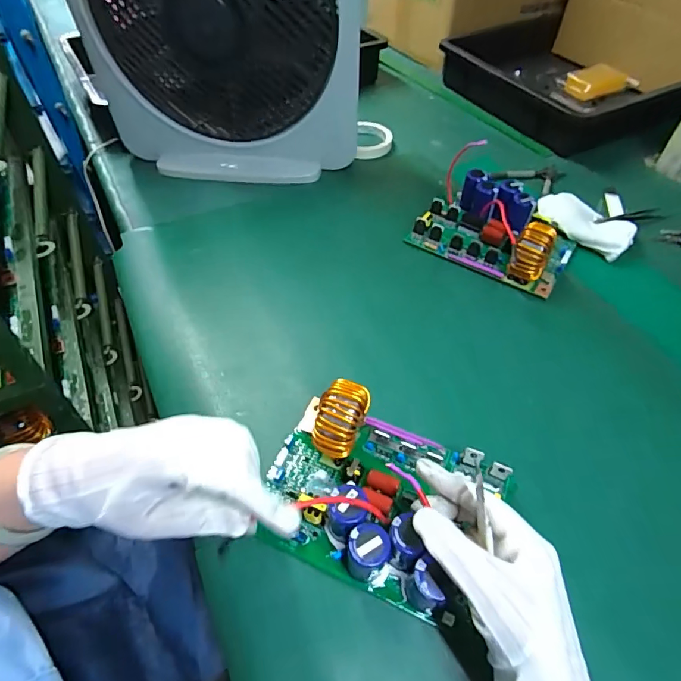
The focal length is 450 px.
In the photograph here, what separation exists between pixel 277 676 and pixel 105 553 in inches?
11.87

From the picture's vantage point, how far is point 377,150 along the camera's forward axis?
743 millimetres

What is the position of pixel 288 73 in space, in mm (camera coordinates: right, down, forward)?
(-70, -361, 607)

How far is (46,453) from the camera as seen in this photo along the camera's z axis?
29.3 cm

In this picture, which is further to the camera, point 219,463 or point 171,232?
point 171,232

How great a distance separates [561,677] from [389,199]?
566 millimetres

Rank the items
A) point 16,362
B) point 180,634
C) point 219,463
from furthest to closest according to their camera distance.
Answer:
point 180,634 > point 16,362 > point 219,463

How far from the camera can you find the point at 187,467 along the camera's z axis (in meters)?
0.272

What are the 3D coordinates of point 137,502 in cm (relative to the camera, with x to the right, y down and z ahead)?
(-12.1, 9.7, 26.8)

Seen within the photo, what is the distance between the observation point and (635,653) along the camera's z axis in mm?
326

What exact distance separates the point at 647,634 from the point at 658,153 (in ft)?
2.364

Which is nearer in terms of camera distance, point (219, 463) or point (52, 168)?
point (219, 463)

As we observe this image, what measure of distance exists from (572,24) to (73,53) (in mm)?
1004

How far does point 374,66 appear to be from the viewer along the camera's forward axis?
898 mm

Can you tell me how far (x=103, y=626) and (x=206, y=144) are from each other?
2.059 ft

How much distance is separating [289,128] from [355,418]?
0.485 metres

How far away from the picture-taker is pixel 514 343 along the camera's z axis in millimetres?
499

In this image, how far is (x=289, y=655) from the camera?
0.316m

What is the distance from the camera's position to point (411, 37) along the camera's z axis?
1120 mm

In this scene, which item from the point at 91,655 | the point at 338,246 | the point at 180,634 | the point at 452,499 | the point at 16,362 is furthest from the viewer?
the point at 338,246

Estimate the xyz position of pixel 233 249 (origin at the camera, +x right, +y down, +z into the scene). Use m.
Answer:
(-0.144, -0.123, 0.606)

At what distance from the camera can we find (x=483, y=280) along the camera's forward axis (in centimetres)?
56.1

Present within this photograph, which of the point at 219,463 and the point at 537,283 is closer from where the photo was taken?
the point at 219,463
